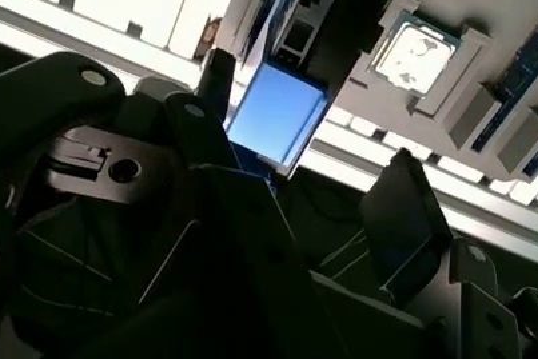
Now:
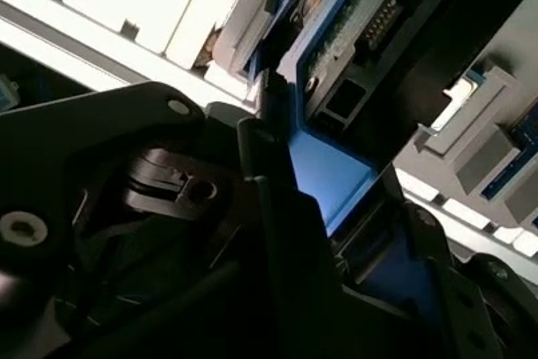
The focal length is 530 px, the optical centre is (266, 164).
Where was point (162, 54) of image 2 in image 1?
[165, 47]
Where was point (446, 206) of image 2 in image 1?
[441, 163]
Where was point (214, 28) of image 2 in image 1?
[209, 19]
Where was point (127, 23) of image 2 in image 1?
[132, 23]
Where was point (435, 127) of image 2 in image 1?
[422, 90]
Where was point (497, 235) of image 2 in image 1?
[492, 187]
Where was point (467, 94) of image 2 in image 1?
[447, 56]
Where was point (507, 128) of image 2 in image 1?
[490, 86]
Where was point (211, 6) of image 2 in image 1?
out of view
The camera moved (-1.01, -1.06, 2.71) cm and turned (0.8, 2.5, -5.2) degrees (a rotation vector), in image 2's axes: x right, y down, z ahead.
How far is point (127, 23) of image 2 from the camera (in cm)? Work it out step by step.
Same point in image 1: (132, 23)
Lens distortion: small
With the camera's turn undone = (132, 23) rotated by (-0.8, -2.5, 5.2) degrees = (121, 17)
Shift in x = 121 - 127 = -6 px, too small to triangulate
Estimated depth ≈ 26.9 cm
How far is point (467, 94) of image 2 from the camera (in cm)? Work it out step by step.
Same point in image 1: (447, 56)
Lens distortion: small
With the camera's turn undone = (447, 56) rotated by (-0.8, -2.5, 5.2) degrees = (430, 81)
Shift in x = 430 - 467 = -37 px
Pixels from centre = 430 - 266 = 164 px
Depth = (focal length · move right - pixels from centre · move ahead) / shift = (530 · (-1.01) - 164 · 2.71) / (-37) = (-535.3 - 444.44) / (-37) = -979.74 / (-37) = 26.5 cm
